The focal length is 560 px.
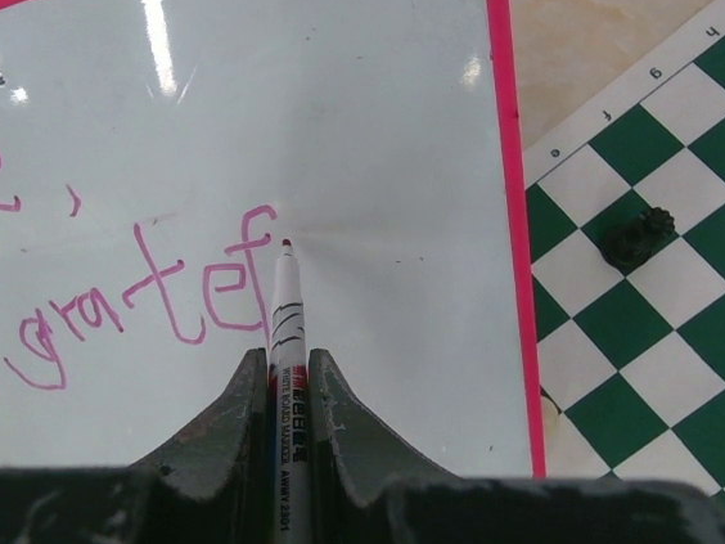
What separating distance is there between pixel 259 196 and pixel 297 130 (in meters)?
0.029

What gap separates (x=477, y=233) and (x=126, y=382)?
0.569 feet

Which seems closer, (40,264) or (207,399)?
(40,264)

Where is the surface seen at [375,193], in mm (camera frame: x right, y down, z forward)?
(4, -27, 198)

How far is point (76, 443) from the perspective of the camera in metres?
0.279

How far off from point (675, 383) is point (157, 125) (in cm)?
28.9

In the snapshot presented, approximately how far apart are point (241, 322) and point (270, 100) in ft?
0.310

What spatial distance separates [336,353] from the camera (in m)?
0.239

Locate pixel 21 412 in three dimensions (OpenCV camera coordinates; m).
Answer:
(-0.176, 0.072, 0.268)

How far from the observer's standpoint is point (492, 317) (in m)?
0.226

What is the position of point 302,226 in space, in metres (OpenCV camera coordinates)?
(-0.023, -0.017, 0.206)

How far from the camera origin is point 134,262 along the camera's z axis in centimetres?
21.7

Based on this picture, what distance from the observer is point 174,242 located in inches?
8.31

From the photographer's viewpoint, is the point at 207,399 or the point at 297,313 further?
the point at 207,399

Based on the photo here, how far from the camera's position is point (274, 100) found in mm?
180

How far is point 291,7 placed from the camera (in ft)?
0.540

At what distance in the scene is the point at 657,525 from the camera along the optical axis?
35mm

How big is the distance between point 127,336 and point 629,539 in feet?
0.778

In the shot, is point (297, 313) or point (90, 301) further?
point (90, 301)

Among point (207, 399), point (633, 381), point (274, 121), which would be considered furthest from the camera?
point (633, 381)

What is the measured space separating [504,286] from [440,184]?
50 millimetres

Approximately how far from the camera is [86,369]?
0.250 metres

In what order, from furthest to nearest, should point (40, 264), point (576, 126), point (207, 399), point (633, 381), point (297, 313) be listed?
point (576, 126)
point (633, 381)
point (207, 399)
point (40, 264)
point (297, 313)
